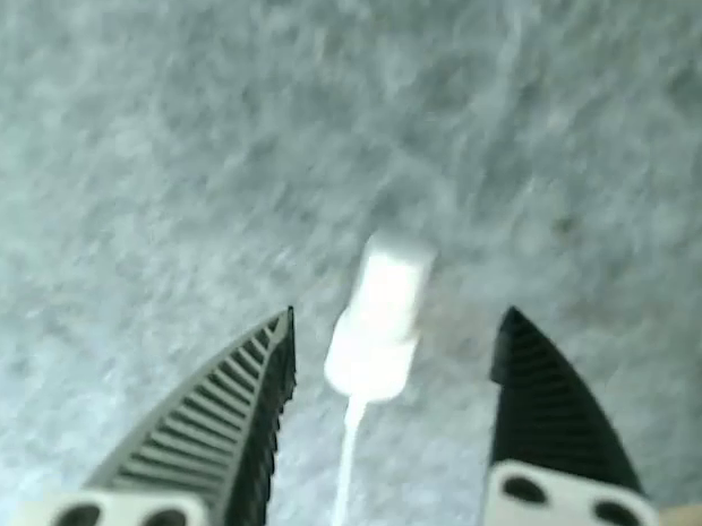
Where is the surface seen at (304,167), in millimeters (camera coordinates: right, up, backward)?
(-11, 23, -123)

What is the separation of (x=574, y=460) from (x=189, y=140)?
99 millimetres

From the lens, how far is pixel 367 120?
120mm

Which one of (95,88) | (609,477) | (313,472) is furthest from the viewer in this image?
(313,472)

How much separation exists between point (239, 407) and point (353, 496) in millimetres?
102

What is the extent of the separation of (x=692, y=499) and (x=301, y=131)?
0.674 ft

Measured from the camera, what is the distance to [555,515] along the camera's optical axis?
0.069 meters

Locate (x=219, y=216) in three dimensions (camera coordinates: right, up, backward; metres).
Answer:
(-0.032, 0.011, -0.126)

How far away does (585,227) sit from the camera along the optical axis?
0.135 meters

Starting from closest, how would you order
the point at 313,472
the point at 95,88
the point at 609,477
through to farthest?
the point at 609,477 → the point at 95,88 → the point at 313,472

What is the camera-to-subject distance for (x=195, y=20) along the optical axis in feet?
0.346

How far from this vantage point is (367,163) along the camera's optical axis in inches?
4.87

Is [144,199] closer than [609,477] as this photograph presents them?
No

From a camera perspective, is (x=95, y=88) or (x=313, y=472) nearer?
(x=95, y=88)

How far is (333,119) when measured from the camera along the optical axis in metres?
0.119

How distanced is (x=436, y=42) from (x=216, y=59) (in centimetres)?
4.7

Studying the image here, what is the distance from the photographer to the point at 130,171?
0.118 m

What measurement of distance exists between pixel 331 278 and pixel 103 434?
0.287 feet

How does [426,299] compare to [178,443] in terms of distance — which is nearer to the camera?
[178,443]

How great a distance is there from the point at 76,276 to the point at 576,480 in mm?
118

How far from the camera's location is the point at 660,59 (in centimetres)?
11.8

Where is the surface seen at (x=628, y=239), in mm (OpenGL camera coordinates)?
(73, 6, -137)

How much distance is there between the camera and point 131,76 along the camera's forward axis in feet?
0.358
